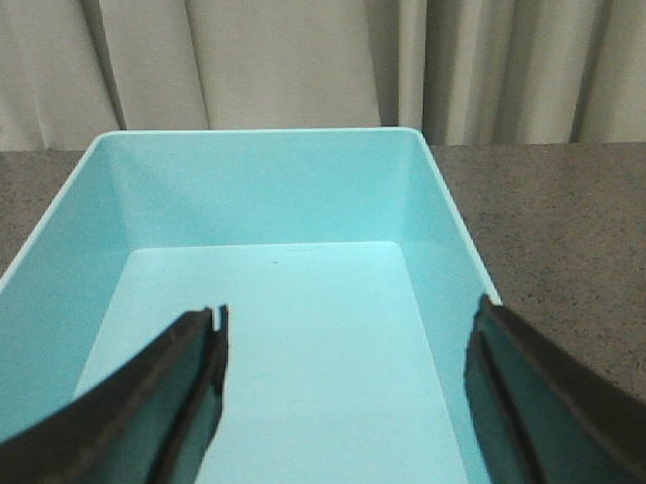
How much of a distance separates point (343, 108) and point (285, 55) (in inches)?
3.21

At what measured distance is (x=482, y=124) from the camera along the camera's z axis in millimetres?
703

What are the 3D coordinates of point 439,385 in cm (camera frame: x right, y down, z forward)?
(7.2, 8.9, 38.7)

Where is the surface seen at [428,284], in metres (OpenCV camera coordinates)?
(0.072, 0.028, 0.418)

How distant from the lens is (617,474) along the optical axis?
6.8 centimetres

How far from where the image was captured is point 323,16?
1.958ft

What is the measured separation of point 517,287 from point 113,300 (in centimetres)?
30.3

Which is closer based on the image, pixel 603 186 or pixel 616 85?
pixel 603 186

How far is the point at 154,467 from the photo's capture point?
0.294ft

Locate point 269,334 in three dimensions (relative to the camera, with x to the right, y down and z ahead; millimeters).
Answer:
(-37, 63, 427)

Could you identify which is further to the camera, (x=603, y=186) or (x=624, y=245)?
(x=603, y=186)

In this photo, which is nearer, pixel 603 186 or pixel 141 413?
pixel 141 413

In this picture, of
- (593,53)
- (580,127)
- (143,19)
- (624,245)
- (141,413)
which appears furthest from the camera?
(580,127)

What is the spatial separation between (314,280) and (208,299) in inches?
3.15

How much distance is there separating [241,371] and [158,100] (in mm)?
349

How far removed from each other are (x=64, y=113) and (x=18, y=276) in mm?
381

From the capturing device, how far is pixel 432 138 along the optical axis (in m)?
0.706

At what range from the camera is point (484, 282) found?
0.305 m

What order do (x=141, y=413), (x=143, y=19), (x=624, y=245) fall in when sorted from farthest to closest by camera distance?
1. (x=143, y=19)
2. (x=624, y=245)
3. (x=141, y=413)

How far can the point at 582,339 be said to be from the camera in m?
0.427

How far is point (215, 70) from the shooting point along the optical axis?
0.640 m

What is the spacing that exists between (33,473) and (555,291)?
0.454 metres

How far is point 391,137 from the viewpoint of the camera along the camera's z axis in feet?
1.536
